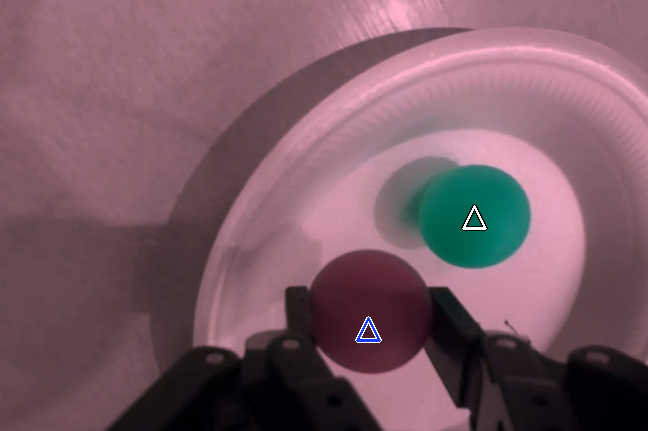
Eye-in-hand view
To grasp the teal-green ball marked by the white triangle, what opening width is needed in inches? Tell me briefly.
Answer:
1.5 in wide.
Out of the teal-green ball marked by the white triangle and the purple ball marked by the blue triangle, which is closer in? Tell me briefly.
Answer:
That would be the purple ball.
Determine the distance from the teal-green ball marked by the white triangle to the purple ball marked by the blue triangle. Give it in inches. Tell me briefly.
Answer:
About 2.5 in, straight-line.
